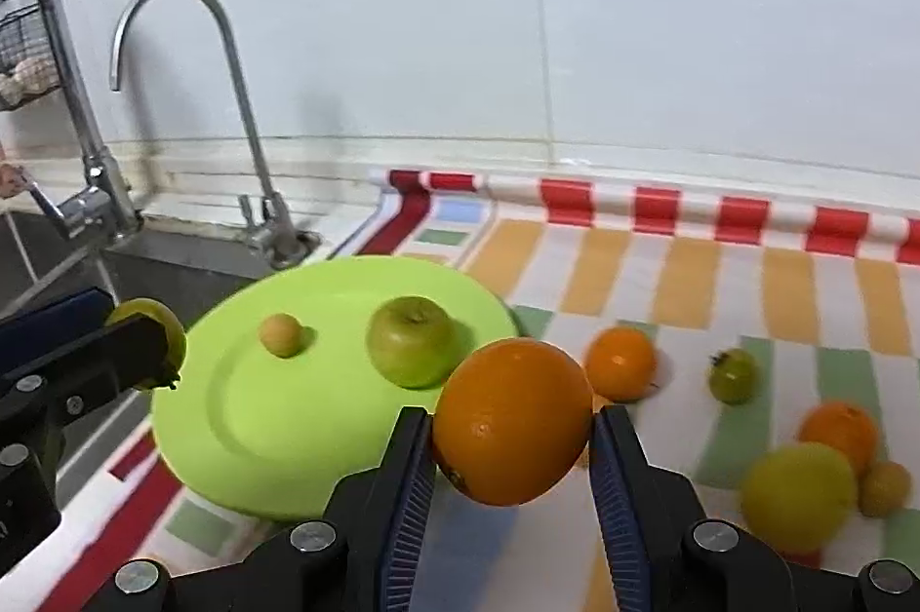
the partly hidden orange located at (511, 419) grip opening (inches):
1.3
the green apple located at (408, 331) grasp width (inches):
1.9
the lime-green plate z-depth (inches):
11.9
